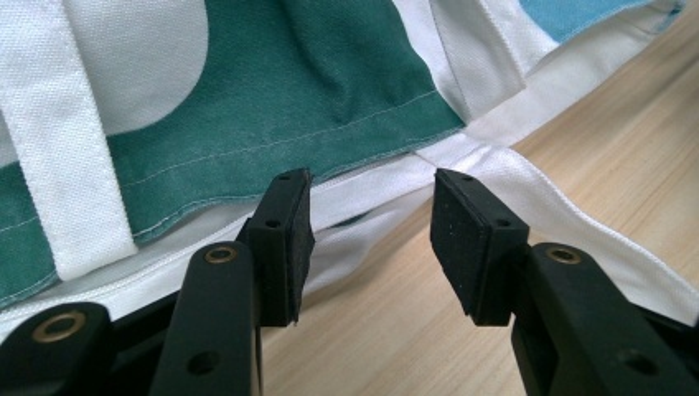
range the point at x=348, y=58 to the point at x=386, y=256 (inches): 3.4
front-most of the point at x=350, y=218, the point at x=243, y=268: point at x=243, y=268
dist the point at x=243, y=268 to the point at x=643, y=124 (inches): 9.1
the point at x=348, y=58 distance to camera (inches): 6.0
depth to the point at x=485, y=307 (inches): 3.2
